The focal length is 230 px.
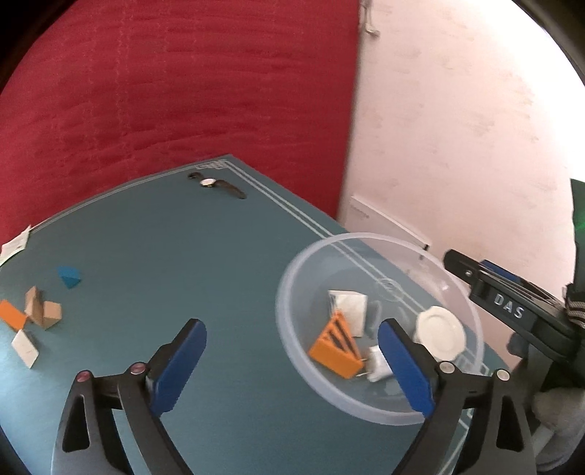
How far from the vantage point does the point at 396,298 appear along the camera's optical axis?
24.2 centimetres

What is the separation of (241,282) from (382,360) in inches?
6.54

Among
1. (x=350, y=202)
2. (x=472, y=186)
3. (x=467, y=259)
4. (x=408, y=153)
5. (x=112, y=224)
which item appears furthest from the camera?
(x=350, y=202)

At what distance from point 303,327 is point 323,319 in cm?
2.7

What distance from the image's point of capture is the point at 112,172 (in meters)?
0.406

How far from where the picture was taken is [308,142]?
715mm

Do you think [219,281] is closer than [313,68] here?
Yes

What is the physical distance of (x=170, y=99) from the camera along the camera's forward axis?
396 mm

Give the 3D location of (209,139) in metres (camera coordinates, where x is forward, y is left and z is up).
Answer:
(0.525, 0.230, 0.318)

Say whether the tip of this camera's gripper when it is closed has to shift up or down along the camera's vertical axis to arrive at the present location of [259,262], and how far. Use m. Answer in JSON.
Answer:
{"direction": "up", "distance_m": 0.027}

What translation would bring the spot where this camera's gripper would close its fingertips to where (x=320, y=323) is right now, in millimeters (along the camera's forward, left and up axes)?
(81, -26, -31)

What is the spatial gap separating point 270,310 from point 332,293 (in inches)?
2.61

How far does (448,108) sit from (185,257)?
2.570 ft

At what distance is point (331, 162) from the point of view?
0.836 meters

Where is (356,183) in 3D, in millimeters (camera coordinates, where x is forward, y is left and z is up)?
(902, -269, 312)

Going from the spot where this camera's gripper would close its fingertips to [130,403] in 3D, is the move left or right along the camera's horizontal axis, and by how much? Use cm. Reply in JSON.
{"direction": "left", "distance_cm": 5.0}

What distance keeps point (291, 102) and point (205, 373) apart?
0.722 metres

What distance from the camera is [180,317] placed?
0.201 metres

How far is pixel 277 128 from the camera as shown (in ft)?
2.029

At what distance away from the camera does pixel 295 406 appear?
0.492 ft

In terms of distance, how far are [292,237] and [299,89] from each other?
56.4cm

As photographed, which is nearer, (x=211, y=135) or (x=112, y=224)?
(x=112, y=224)

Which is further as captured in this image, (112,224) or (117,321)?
(112,224)

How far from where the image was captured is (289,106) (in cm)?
59.2

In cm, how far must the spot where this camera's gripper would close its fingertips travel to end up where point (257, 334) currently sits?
8.5

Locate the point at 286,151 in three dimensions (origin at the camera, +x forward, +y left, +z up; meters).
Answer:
(0.690, 0.025, 0.346)

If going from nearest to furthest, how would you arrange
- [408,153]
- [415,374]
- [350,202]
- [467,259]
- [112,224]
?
1. [415,374]
2. [467,259]
3. [112,224]
4. [408,153]
5. [350,202]
